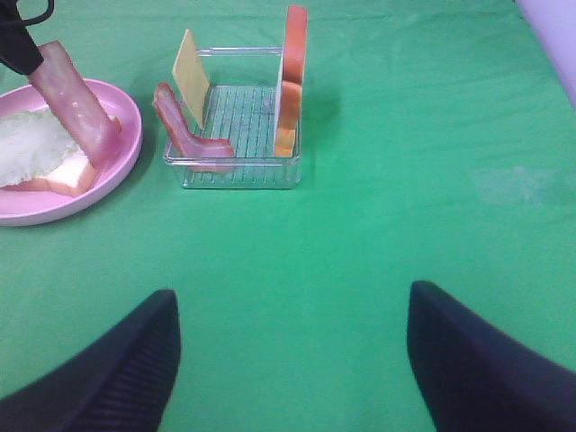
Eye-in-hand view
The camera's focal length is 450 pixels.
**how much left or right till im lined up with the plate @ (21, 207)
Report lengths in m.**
left by 0.257 m

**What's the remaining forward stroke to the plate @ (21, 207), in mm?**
321 mm

